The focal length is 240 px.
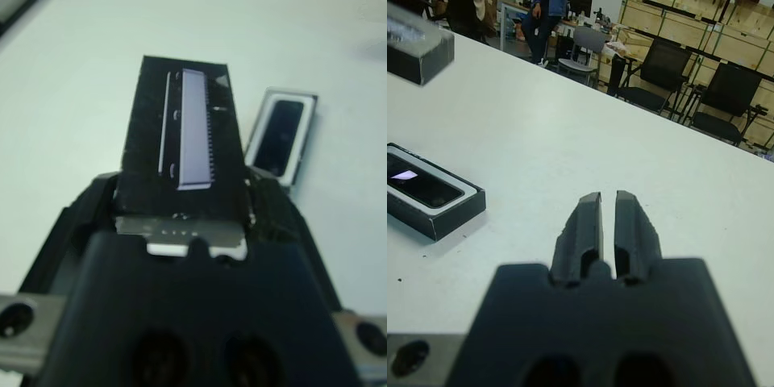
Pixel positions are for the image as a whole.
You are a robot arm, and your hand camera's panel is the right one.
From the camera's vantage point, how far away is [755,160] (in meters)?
0.53

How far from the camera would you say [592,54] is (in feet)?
11.01

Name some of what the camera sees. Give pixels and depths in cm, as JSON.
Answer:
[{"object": "person", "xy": [543, 19], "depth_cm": 362.2}]

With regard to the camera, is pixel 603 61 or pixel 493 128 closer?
pixel 493 128

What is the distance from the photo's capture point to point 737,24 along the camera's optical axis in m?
3.11

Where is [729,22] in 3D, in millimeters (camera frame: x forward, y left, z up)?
(3136, -2028, 2337)

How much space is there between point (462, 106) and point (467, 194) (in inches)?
9.68

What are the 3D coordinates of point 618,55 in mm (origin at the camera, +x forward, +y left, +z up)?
(3048, -473, 1723)

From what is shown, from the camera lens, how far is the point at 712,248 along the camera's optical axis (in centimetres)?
24.8

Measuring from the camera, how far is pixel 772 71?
116.02 inches

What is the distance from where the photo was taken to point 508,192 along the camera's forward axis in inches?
9.86

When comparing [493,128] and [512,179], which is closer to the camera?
[512,179]

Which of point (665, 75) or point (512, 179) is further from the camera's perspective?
point (665, 75)

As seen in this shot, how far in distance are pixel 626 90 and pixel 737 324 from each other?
3202 mm

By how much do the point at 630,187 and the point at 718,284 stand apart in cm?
15.4

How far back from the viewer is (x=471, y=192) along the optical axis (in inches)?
8.05

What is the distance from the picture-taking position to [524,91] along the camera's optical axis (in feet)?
1.70

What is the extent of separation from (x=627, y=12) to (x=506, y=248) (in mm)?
4566
